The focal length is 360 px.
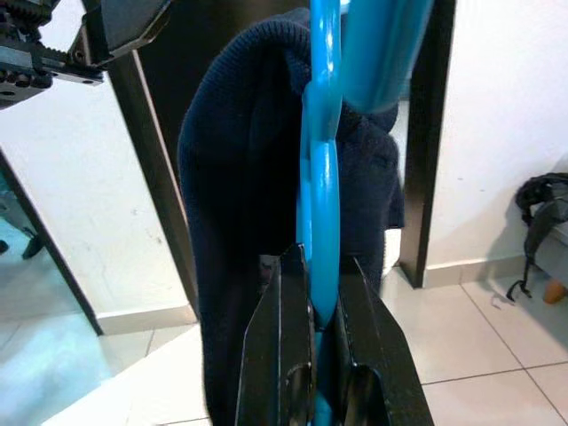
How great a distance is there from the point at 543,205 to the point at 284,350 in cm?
115.3

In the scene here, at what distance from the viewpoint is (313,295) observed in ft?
0.26

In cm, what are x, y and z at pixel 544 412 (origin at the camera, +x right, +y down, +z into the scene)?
(61.9, 49.5, 85.6)

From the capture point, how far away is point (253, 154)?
0.435 feet

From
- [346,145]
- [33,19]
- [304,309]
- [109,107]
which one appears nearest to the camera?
[304,309]

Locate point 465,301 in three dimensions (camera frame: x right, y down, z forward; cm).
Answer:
(57.5, 30.6, 114.0)

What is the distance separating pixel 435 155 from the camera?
1.02 metres

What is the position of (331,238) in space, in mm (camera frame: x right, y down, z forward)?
(10, 7, 78)

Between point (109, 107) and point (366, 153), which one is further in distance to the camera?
point (109, 107)

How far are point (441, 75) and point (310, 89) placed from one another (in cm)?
102.5

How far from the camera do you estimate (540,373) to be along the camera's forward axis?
0.93m

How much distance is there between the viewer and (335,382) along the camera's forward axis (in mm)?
73

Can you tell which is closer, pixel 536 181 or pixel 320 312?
pixel 320 312

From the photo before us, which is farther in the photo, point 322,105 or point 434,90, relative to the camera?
point 434,90

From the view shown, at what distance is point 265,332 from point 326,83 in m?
0.05

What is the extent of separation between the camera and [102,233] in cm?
98.7

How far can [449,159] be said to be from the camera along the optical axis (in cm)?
102.8

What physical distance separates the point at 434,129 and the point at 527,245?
0.41 metres

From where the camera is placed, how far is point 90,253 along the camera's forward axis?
101.0cm

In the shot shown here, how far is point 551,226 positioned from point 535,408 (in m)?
0.46

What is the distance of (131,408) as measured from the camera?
97.3 centimetres

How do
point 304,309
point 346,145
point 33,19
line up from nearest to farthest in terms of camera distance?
point 304,309, point 346,145, point 33,19
